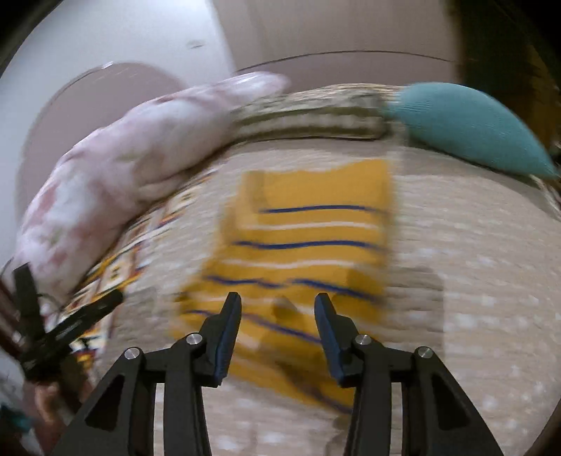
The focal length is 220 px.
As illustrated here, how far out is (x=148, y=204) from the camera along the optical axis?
487 millimetres

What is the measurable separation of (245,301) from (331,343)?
0.116 m

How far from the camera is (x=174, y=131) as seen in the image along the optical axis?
0.435 meters

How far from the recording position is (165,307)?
0.255 metres

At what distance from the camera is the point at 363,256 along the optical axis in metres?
0.164

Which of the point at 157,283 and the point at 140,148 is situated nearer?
the point at 157,283

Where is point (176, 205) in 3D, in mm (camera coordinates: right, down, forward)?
(-226, -81, 444)

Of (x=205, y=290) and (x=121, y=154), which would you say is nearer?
(x=205, y=290)

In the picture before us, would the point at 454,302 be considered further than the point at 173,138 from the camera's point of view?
No

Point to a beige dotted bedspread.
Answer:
(473, 281)

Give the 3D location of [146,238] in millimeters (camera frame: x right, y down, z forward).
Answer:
(-269, -6, 386)

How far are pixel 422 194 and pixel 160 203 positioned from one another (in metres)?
0.560

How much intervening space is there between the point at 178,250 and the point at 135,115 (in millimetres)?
382

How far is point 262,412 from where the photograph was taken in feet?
0.484

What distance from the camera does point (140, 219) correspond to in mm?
461

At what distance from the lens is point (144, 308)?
10.30 inches

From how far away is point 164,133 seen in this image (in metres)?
0.418

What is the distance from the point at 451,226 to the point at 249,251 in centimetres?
26.1
